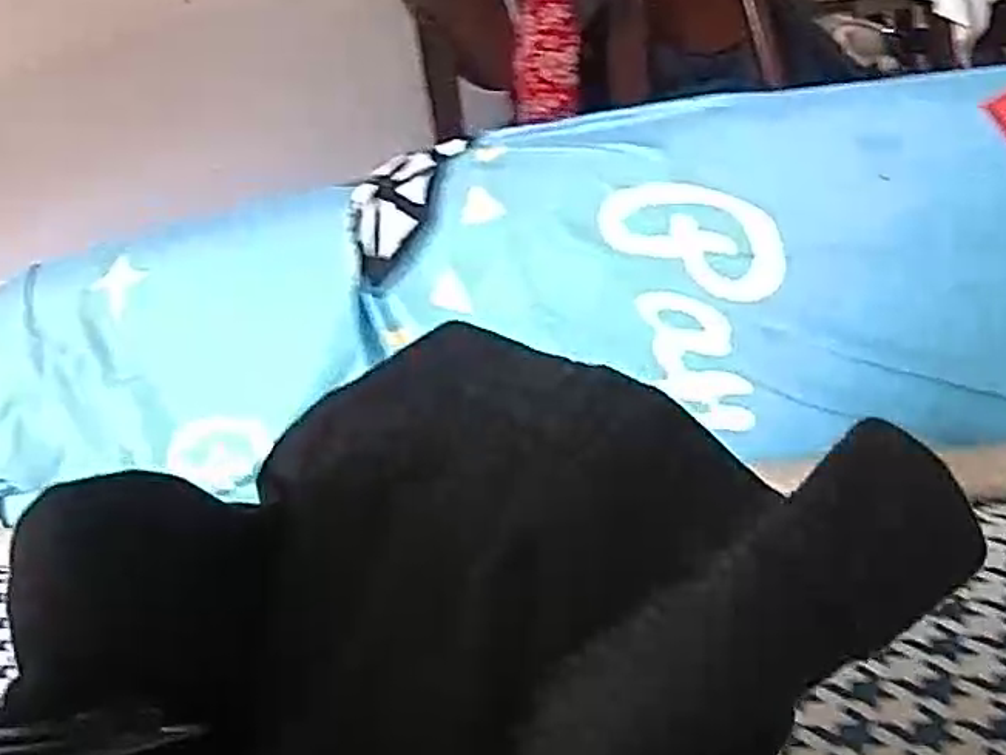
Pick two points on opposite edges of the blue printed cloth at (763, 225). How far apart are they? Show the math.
Real span ≈ 17.4 cm
Endpoints: (753, 95), (782, 457)
Span in the image = sqrt((782 - 753)^2 + (457 - 95)^2) = 363 px
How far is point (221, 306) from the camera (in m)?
0.63
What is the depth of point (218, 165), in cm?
177.1
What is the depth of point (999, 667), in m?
0.37
